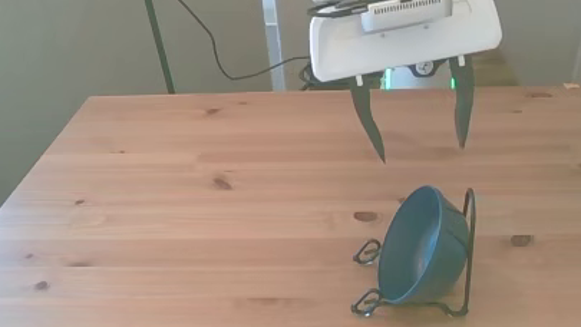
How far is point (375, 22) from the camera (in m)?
0.574
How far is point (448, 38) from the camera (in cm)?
57.5
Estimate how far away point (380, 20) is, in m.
0.574
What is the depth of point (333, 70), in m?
0.578
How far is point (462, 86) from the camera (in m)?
0.590
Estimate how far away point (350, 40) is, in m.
0.574
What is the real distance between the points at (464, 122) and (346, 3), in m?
0.175
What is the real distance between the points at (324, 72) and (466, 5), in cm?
16.0
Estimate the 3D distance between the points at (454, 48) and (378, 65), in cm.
8.0
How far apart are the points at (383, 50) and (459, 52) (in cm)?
7.9
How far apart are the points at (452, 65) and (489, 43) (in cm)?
4.3
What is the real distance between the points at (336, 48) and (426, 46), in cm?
9.2
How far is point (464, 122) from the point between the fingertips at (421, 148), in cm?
5.4
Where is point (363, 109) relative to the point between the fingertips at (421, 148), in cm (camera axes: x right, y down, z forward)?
-6.3, -4.1, -1.8
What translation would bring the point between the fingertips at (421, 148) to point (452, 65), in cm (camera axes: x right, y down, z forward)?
2.9, -8.7, -2.4
